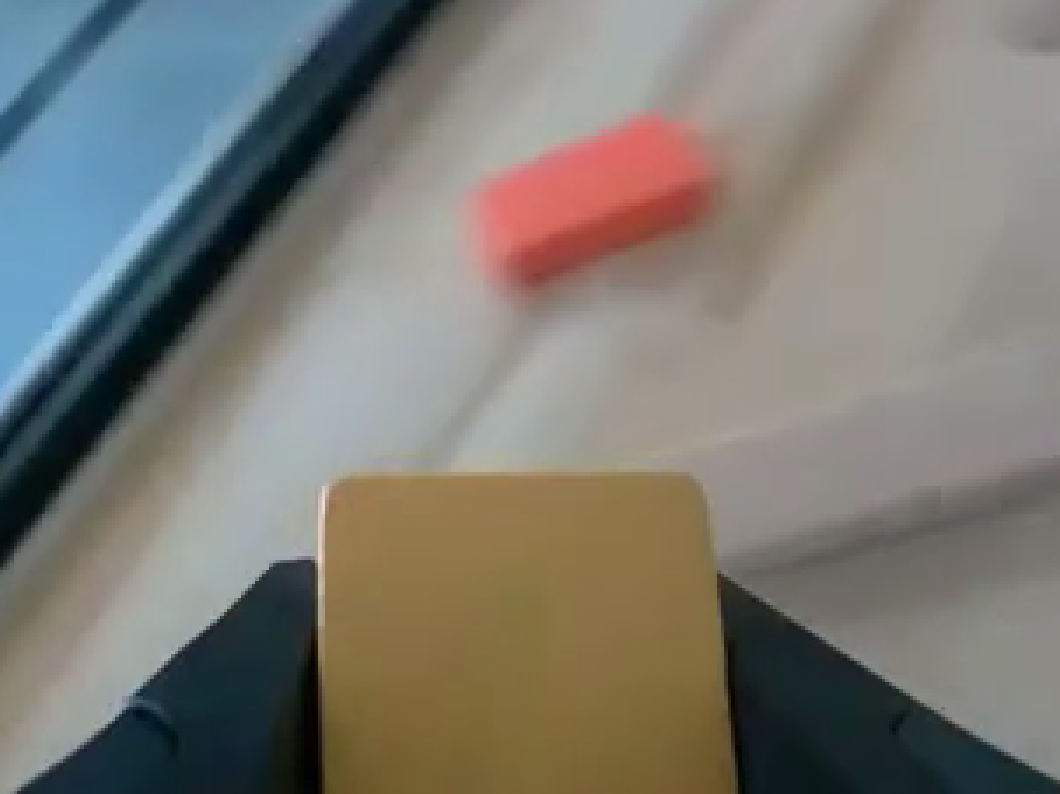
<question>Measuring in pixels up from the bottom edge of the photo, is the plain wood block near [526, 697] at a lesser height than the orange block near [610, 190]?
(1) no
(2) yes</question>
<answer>2</answer>
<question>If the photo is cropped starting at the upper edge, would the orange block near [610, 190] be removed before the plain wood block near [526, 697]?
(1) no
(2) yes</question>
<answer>2</answer>
